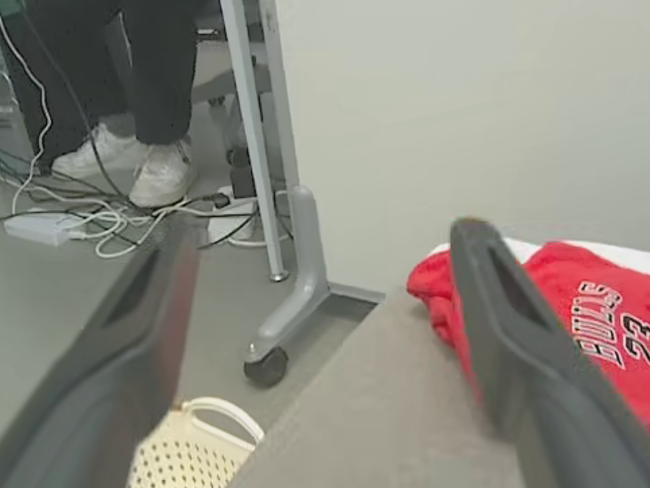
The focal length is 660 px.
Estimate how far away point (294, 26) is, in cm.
91.8
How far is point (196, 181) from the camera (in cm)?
176.1
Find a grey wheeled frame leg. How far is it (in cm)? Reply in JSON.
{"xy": [267, 356], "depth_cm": 102.1}
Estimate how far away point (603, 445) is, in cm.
6.4
